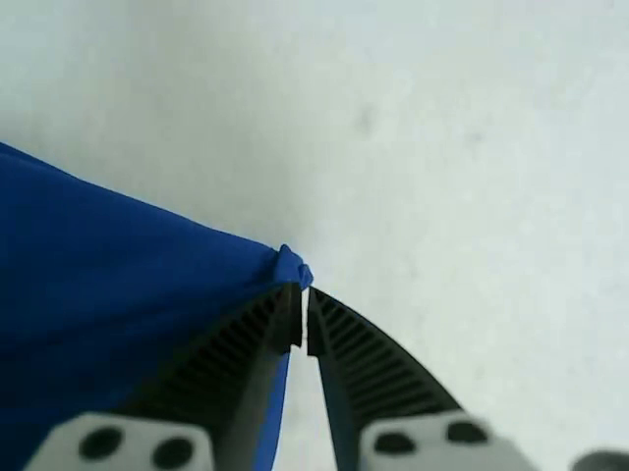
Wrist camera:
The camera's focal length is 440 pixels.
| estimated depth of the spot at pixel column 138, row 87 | 152 millimeters |
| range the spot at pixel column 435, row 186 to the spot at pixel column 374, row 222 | 25 millimeters |
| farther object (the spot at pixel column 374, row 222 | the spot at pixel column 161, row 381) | the spot at pixel column 374, row 222 |
